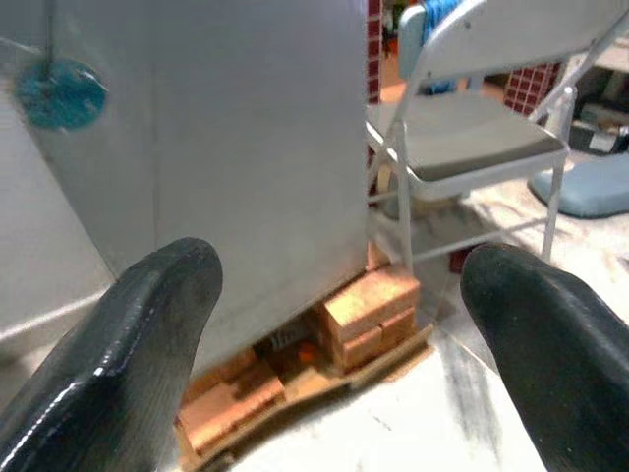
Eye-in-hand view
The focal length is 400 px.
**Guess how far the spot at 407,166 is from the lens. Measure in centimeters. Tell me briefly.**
The spot at 407,166 is at a depth of 81.9 centimeters.

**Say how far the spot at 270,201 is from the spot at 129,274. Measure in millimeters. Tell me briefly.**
Going straight from the spot at 270,201 to the spot at 129,274 covers 534 millimeters.

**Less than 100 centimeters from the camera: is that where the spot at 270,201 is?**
Yes.

